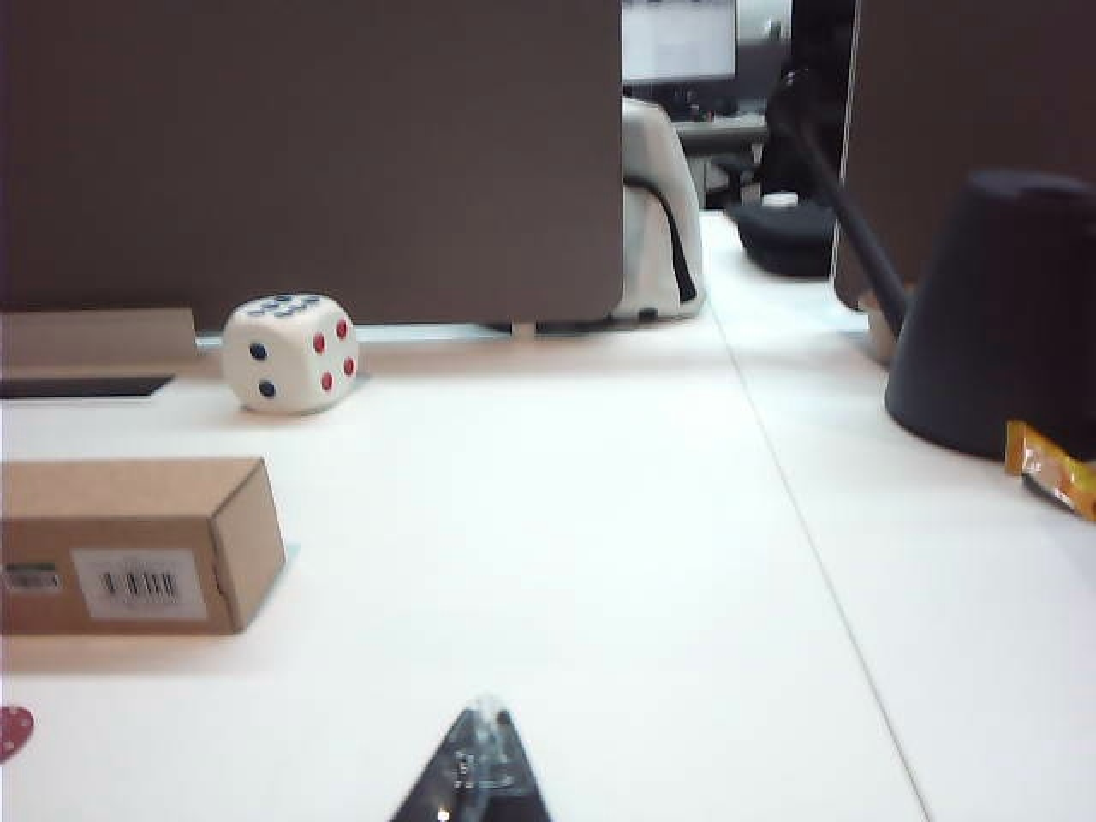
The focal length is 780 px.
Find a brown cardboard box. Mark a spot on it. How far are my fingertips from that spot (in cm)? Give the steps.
Where the fingertips would meet: at (485, 711), depth ≈ 9.6 cm
Brown cardboard box: at (115, 547), depth ≈ 36.9 cm
Ahead = object depth - fingertip depth = 36.9 - 9.6 = 27.3 cm
Right of the fingertips ≈ -19.9 cm
Down from the fingertips ≈ 2.8 cm
Distance = √(ahead² + right² + down²) = √(27.3² + (-19.9)² + 2.8²) = 33.9 cm
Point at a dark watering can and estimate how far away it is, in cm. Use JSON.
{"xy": [995, 333], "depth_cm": 49.4}
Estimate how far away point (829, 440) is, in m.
0.551
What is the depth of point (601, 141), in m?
0.694
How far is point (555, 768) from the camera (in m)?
0.302
